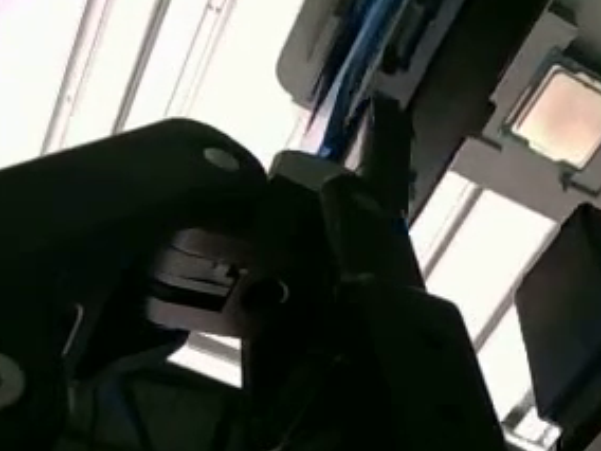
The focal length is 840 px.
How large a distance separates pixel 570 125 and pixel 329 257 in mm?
219

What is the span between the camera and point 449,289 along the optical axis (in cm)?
36.7

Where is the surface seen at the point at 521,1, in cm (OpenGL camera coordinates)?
(4.0, 4.0, -14.8)

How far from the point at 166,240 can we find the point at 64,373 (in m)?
0.030

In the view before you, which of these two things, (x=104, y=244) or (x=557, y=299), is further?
(x=557, y=299)

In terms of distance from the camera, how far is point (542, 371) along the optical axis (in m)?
0.135

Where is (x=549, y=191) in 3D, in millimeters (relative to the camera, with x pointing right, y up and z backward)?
(99, 14, -326)

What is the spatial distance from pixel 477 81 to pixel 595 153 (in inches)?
6.65

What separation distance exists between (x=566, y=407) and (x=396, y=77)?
6.9 cm

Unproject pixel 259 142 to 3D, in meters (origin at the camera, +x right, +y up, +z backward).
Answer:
(-0.015, 0.033, -0.345)

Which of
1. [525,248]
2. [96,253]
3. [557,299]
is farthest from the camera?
[525,248]

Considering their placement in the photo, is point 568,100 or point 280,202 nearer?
point 280,202

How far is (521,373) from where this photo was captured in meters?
0.388

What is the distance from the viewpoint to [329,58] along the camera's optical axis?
0.990 feet

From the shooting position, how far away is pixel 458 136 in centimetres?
16.2

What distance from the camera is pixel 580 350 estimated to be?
0.415 ft

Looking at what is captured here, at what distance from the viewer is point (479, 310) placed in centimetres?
37.2

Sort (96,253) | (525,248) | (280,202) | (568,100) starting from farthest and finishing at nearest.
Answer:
(525,248)
(568,100)
(280,202)
(96,253)

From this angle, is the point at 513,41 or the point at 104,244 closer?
the point at 104,244

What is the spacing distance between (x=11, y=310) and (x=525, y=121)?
251 mm

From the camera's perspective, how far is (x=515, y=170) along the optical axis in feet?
1.059

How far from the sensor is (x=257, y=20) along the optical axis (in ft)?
1.046

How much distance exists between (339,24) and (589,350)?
0.196 metres
